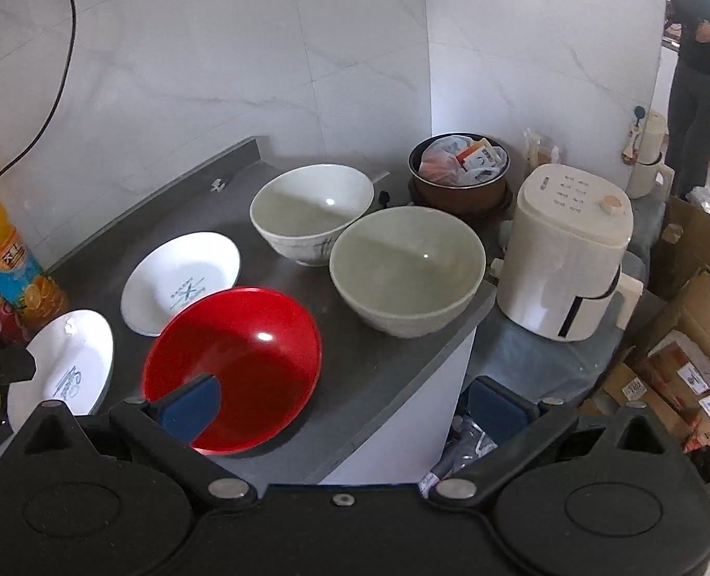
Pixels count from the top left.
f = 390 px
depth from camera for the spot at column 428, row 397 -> Approx. 18.7 inches
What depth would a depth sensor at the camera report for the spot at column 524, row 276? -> Approx. 23.9 inches
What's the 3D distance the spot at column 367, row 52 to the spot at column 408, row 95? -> Approx. 8.1 inches
